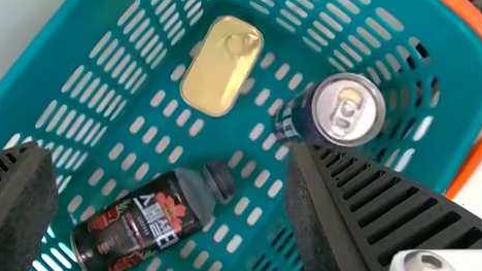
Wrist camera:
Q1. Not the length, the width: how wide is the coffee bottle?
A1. 6.2 cm

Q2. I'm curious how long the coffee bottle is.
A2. 16.1 cm

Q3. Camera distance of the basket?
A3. 24.6 cm

